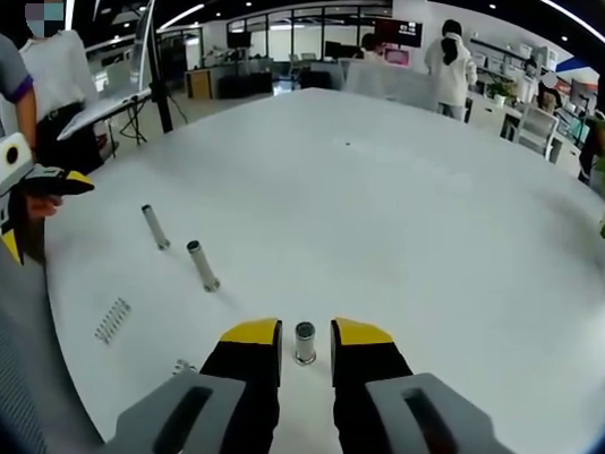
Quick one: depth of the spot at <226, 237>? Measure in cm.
26.7 cm

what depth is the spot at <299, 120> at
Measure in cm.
60.9 cm

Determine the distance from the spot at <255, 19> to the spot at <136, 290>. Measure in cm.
562.4 cm

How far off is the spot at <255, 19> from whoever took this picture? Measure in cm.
358.3 cm

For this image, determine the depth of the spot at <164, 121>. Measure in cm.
65.6 cm

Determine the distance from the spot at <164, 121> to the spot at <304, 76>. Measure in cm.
392.4 cm

